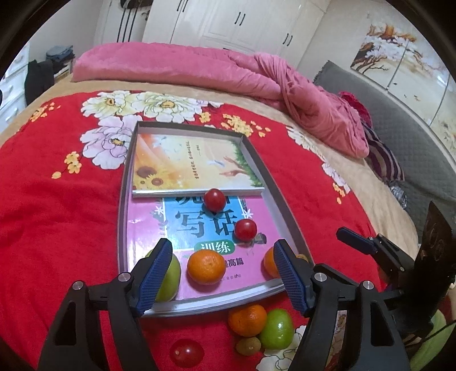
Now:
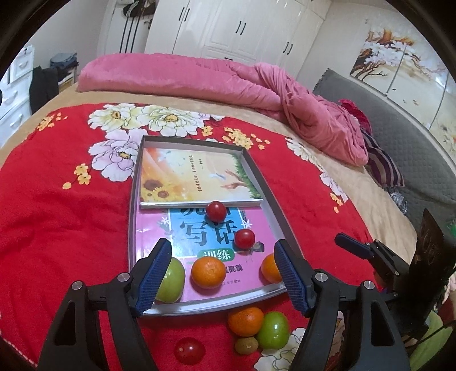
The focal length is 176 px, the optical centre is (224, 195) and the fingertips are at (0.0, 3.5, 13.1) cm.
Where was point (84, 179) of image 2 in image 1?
[74, 168]
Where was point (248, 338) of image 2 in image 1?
[250, 338]
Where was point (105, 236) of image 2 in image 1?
[95, 228]
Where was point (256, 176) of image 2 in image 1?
[257, 164]
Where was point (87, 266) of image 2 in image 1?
[76, 260]
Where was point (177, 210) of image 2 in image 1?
[172, 198]
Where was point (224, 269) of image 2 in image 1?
[224, 263]
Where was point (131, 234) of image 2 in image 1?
[122, 225]
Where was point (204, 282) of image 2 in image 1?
[202, 278]
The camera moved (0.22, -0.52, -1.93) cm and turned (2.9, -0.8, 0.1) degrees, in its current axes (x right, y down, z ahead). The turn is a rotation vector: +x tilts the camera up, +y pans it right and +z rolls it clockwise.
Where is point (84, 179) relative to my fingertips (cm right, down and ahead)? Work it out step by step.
Match in image 1: (74, 168)
Lens distortion: too large to triangulate
Depth by eye ≈ 21.0 cm
Right of the camera ≈ -21.8 cm
Down from the camera ≈ -2.4 cm
From the fingertips = (right, down, depth) - fingertips = (-21.8, -2.4, 21.0) - (0.0, 3.5, 13.1) = (-21.8, -5.9, 7.9) cm
Is that point where the fingertips would close? no
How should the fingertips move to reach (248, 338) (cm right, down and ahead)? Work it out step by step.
Match in image 1: (250, 338)
Lens distortion: too large to triangulate
Depth by eye ≈ 15.1 cm
Right of the camera ≈ 2.8 cm
Down from the camera ≈ 16.3 cm
From the fingertips = (right, down, depth) - fingertips = (2.8, 16.3, 15.1) - (0.0, 3.5, 13.1) = (2.8, 12.8, 2.0) cm
Is that point where the fingertips would close? no
